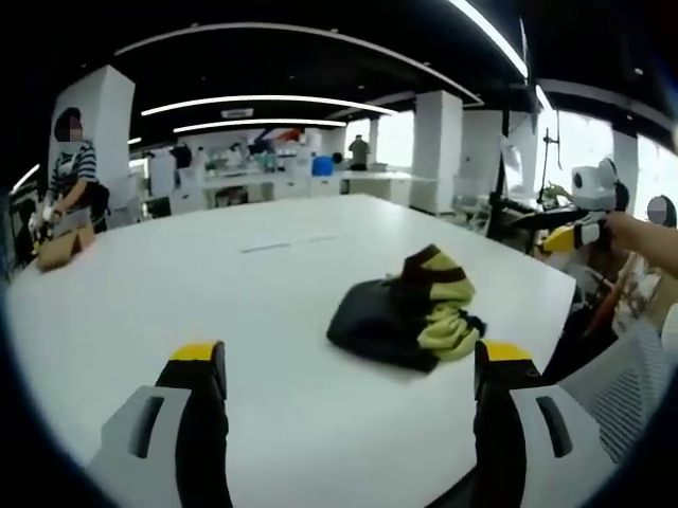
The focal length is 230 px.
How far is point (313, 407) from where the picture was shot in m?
0.177

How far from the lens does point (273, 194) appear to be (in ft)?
7.624

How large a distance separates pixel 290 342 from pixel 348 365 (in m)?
0.080

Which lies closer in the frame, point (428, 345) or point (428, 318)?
point (428, 345)

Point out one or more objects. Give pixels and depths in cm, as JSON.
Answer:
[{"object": "white desk", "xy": [160, 286], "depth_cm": 33.2}]

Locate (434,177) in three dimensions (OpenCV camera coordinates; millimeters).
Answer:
(1669, -1392, 3973)

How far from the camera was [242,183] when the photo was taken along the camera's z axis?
2189mm

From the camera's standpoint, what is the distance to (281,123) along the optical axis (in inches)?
226.37

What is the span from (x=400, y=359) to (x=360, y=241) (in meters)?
0.397

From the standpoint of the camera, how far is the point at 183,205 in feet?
5.913

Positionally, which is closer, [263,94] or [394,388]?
[394,388]

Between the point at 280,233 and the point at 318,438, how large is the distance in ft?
1.865

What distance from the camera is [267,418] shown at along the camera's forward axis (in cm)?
15.8

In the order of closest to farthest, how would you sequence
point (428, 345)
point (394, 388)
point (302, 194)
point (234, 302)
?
point (394, 388) → point (428, 345) → point (234, 302) → point (302, 194)

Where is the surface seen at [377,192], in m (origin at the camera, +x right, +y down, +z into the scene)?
(0.438, -0.860, 3.291)

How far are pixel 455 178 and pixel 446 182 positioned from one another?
281 millimetres

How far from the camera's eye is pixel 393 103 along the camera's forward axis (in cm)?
490.0

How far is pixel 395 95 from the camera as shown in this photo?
435.9cm
